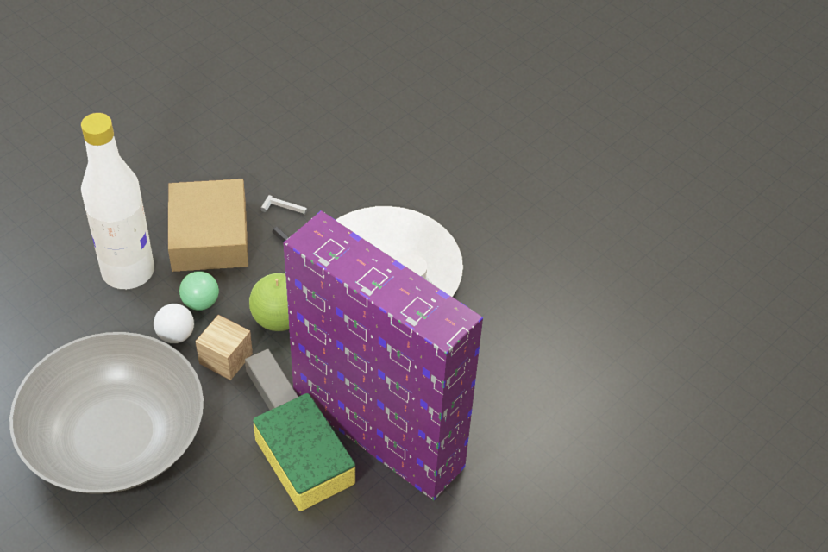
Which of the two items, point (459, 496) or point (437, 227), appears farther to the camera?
point (437, 227)

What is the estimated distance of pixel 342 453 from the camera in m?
1.320

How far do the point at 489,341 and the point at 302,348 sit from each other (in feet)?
0.793

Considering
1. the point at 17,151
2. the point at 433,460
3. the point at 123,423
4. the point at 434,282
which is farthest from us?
the point at 17,151

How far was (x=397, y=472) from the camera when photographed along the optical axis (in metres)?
1.349

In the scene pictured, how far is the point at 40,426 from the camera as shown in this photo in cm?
135.3

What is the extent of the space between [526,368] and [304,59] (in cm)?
55.7

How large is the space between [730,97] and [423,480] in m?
0.716

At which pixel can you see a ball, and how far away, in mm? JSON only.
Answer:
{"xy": [198, 291], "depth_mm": 1445}

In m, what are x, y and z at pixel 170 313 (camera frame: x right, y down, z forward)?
(-0.261, 0.040, 1.418)

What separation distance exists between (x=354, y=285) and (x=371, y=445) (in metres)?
0.239

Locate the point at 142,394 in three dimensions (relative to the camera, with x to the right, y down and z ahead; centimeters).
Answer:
(-28.7, 12.5, 139.7)

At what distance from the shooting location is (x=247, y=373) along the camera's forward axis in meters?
1.420

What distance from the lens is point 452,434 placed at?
1.267m

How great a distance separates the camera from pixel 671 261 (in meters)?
1.542

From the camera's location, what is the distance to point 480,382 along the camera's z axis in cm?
142.7

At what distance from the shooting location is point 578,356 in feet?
4.765

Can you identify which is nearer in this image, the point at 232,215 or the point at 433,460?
the point at 433,460
